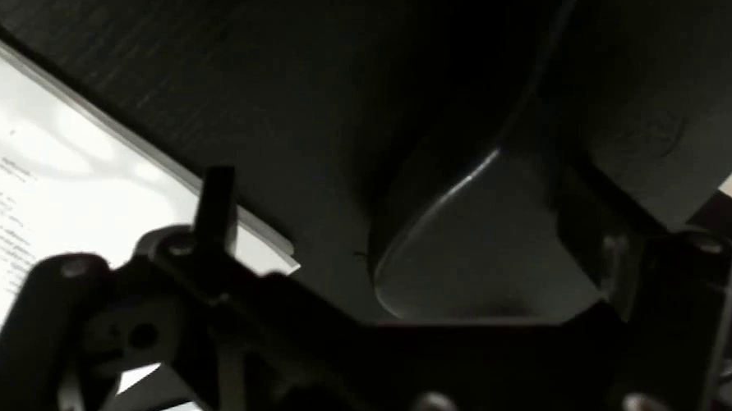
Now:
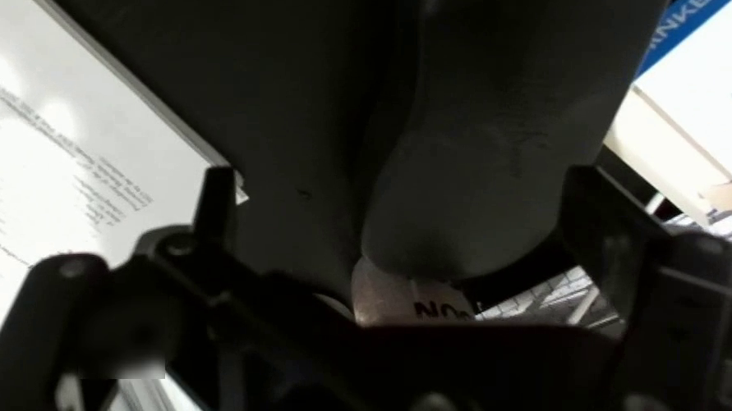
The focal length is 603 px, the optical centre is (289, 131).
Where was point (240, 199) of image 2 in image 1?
[292, 265]
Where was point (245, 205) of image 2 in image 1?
[296, 272]
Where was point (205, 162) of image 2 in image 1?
[250, 232]
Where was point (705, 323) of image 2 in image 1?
on the gripper
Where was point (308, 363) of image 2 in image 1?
on the gripper
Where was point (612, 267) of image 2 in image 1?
on the gripper
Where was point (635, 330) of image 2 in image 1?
on the gripper
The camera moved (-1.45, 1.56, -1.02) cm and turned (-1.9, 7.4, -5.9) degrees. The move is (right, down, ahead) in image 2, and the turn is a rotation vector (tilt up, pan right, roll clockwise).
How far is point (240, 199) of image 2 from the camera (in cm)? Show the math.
Match in image 1: (292, 265)
Lens distortion: small
With the camera's turn undone = (292, 265) rotated by (1.9, -7.4, 5.9) degrees = (201, 241)
Parallax in y = 241 - 199 = 42 px
Pixels from centre = 241 - 131 = 110 px
Depth = (focal length · move down - pixels from centre · move ahead) / parallax = (603 · 1.56 - 110 · (-1.02)) / 42 = (940.68 - (-112.2)) / 42 = 1052.88 / 42 = 25.1 cm
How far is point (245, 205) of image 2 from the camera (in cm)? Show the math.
Match in image 1: (296, 272)
Lens distortion: small
With the camera's turn undone = (296, 272) rotated by (1.9, -7.4, 5.9) degrees = (205, 248)
Parallax in y = 248 - 205 = 43 px
Pixels from centre = 248 - 131 = 117 px
Depth = (focal length · move down - pixels from centre · move ahead) / parallax = (603 · 1.56 - 117 · (-1.02)) / 43 = (940.68 - (-119.34)) / 43 = 1060.02 / 43 = 24.7 cm
